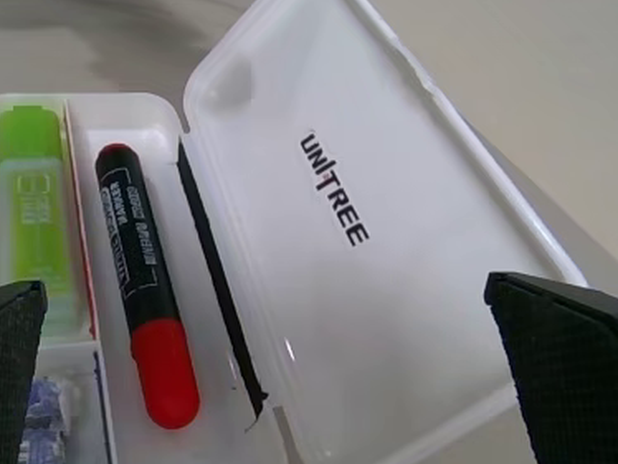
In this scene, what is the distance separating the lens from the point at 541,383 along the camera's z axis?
9.1cm

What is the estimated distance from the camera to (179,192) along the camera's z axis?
0.28 m

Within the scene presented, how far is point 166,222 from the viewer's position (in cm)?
26.8

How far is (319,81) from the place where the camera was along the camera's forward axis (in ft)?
0.75

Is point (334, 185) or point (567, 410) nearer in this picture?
point (567, 410)

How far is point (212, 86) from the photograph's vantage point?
0.883 feet

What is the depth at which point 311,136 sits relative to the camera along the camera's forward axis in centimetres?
22.6

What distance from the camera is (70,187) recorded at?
25.5 cm

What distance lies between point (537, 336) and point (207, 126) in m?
0.20

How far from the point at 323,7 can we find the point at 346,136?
0.05 meters

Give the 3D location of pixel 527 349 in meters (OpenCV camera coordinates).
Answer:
(0.031, 0.017, 0.096)

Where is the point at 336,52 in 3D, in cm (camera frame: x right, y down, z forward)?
(0.9, -6.1, 22.6)

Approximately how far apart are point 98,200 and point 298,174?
0.312 ft

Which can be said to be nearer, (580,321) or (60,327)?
(580,321)

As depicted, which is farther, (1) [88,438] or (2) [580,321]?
(1) [88,438]

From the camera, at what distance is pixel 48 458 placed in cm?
17.9

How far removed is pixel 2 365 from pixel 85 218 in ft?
0.62
